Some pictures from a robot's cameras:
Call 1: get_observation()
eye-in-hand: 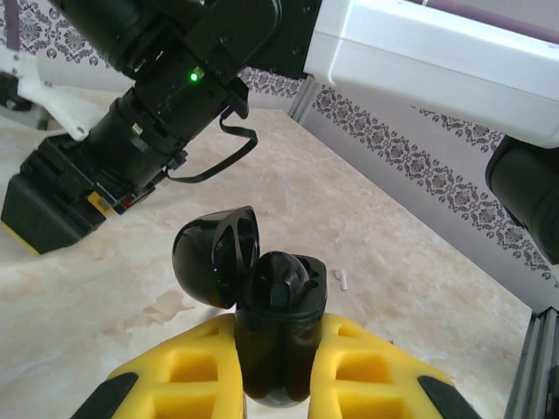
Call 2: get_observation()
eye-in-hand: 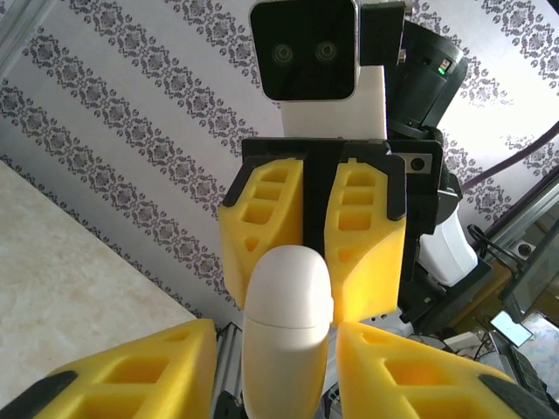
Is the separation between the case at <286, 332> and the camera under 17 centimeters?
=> yes
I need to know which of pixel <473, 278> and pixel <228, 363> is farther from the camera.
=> pixel <228, 363>
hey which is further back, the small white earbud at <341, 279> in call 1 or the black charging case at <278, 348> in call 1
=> the small white earbud
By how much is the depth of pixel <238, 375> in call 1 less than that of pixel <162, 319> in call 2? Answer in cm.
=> 58.3 centimeters
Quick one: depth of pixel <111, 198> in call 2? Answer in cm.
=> about 75.3 centimeters
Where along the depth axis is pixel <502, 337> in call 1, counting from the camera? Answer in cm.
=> about 49.8 centimeters
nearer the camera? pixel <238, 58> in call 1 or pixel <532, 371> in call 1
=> pixel <238, 58> in call 1
